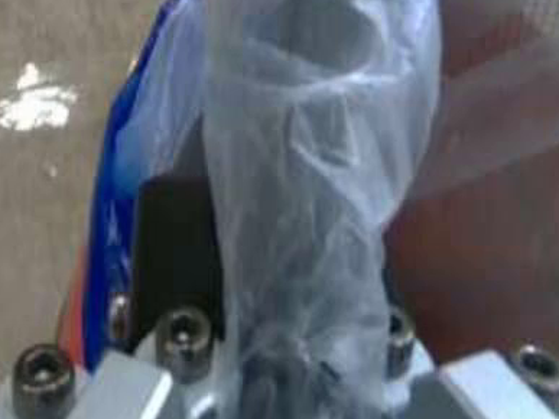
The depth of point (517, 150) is 23 cm.
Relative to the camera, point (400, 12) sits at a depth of 10 cm.
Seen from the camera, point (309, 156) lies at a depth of 10 cm.
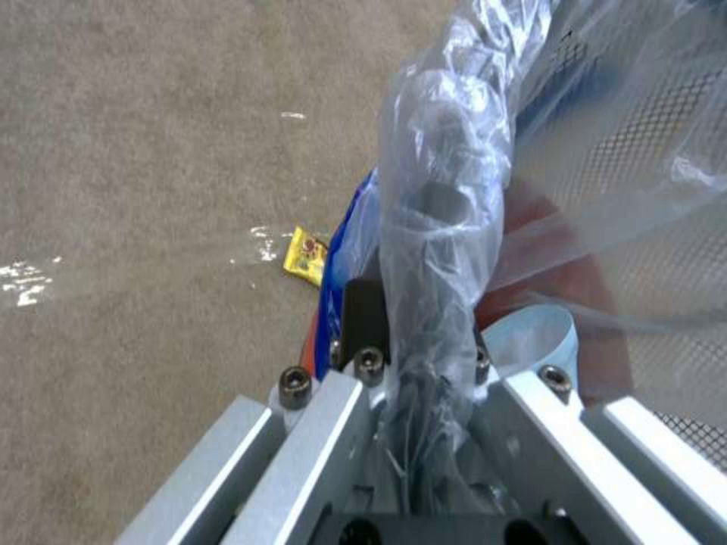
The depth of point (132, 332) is 43 cm.
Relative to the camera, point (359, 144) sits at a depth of 67 cm.
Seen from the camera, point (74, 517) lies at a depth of 35 cm.
